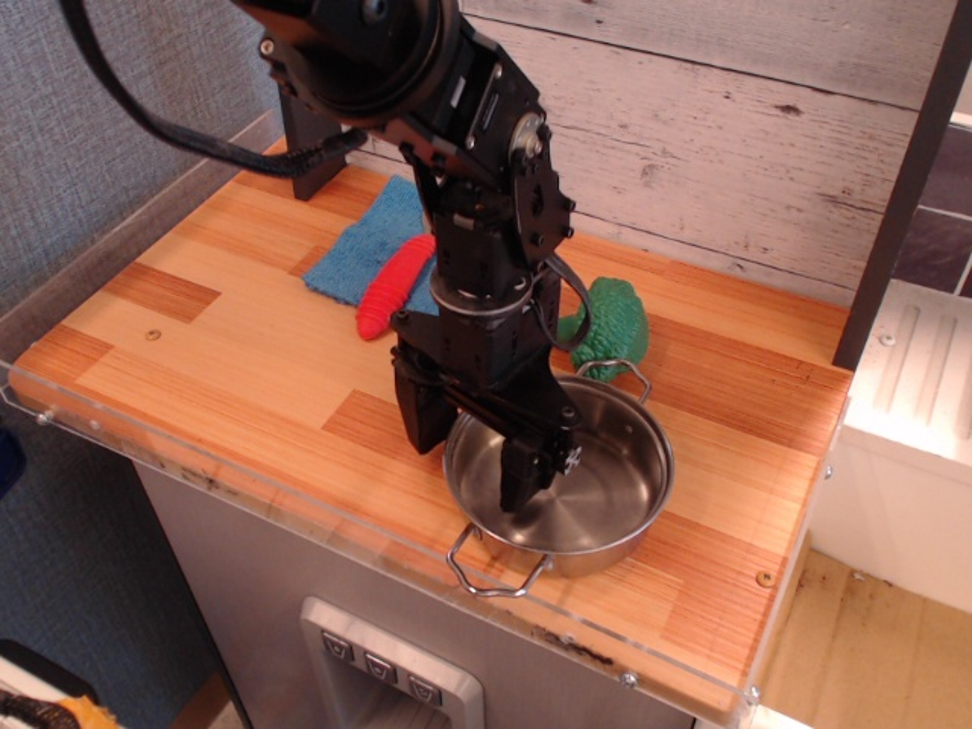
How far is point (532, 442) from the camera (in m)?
0.375
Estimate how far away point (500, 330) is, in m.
0.361
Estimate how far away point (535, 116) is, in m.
0.307
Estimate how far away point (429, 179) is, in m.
0.337
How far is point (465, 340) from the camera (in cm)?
36.9
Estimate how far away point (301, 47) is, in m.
0.233
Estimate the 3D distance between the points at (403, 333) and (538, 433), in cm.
7.8
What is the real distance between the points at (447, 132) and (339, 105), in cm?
4.6
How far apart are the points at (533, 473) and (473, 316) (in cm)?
7.7
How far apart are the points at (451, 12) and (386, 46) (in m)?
0.020
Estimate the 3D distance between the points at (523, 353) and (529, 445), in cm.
3.9
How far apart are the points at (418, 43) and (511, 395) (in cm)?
17.4
